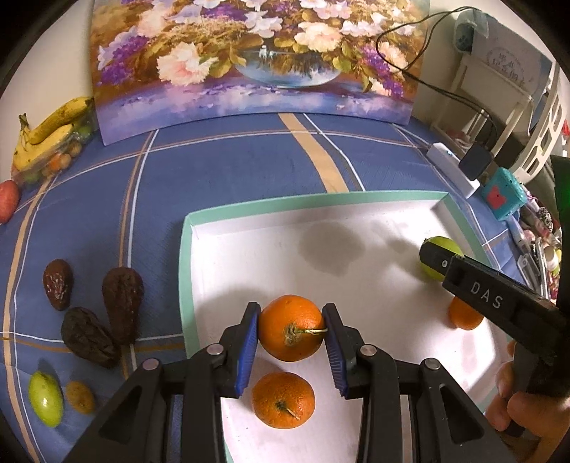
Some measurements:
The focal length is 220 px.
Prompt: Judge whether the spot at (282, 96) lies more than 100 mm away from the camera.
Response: Yes.

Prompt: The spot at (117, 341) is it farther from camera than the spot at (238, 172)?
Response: No.

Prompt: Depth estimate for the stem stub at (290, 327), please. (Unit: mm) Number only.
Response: 95

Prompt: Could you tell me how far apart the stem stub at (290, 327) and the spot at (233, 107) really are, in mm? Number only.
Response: 316

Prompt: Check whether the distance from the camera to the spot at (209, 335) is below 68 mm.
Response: No.

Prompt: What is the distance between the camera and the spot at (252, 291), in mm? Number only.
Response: 152

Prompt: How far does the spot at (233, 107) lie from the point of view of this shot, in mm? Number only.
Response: 270

